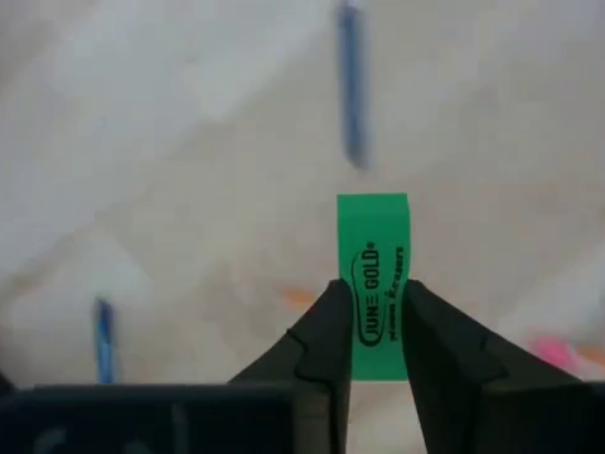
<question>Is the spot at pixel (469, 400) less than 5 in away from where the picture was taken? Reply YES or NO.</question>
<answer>YES</answer>
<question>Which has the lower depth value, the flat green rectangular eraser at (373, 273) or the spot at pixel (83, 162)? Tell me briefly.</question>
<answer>I'd say the flat green rectangular eraser at (373, 273).</answer>
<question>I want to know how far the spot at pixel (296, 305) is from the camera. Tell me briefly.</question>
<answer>Roughly 9.8 in from the viewpoint.</answer>
